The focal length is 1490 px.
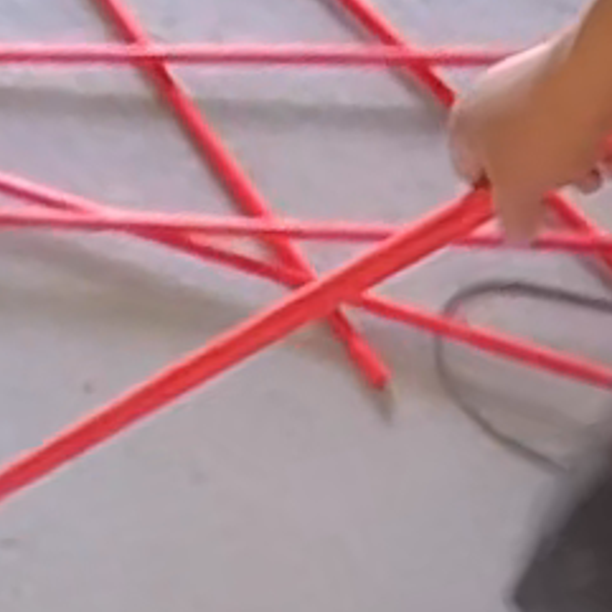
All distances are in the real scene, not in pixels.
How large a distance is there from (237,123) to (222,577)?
565 mm

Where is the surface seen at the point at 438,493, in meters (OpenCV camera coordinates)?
(0.140, 0.200, 1.584)

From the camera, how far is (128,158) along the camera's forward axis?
1.805 metres

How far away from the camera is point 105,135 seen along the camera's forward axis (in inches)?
71.26

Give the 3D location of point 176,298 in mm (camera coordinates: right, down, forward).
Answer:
(-145, -8, 1664)

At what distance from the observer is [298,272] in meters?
1.654

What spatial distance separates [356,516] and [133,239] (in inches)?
15.71

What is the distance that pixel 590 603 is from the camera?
0.767 meters

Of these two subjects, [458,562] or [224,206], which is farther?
[224,206]

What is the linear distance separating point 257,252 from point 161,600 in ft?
1.306

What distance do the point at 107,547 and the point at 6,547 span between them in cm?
10.6

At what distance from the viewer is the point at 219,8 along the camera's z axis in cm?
186.7

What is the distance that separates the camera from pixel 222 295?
1.656 m

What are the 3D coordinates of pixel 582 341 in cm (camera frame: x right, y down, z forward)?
(30.0, 3.9, 163.2)

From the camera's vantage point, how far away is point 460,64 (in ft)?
5.964

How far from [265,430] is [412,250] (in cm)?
77.1

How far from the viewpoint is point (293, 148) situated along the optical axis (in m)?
1.799

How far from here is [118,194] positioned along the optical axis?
1.809 metres

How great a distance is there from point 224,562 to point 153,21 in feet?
2.296
